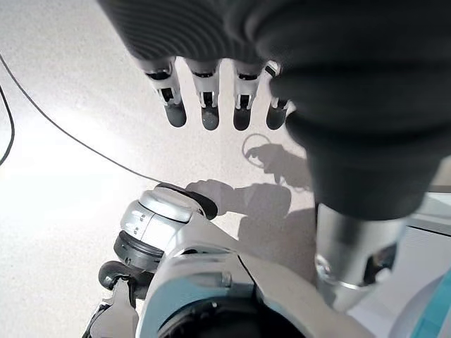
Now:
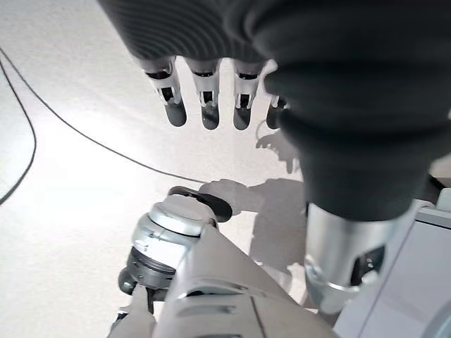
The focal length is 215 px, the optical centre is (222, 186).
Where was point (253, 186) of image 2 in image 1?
[239, 188]
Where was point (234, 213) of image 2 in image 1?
[219, 213]
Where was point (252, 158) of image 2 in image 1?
[239, 159]
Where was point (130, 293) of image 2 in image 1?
[111, 288]
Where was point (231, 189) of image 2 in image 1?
[217, 189]
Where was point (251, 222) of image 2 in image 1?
[236, 222]
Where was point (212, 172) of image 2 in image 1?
[199, 171]
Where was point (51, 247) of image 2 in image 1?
[29, 240]
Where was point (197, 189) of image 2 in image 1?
[184, 187]
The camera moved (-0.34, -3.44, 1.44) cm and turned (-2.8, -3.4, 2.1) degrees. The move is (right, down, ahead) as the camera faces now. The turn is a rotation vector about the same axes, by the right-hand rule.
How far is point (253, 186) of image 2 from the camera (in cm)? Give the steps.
Same point in image 1: (239, 188)
Lens distortion: small
Without the rotation = (239, 188) rotated by (2.8, 3.4, -2.1) degrees = (252, 177)
Parallax in y = 177 - 186 = -9 px, too small to triangulate
Depth by eye ≈ 71.4 cm
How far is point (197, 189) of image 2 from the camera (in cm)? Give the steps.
Same point in image 1: (184, 187)
Lens distortion: small
Without the rotation = (184, 187) rotated by (2.8, 3.4, -2.1) degrees = (197, 178)
Parallax in y = 178 - 189 = -11 px
Pixels from centre = 178 - 186 = -8 px
Depth = (focal length * move down - pixels from centre * move ahead) / parallax = (215 * (-3.44) - (-8) * 1.44) / (-11) = (-739.6 - (-11.52)) / (-11) = -728.08 / (-11) = 66.2 cm
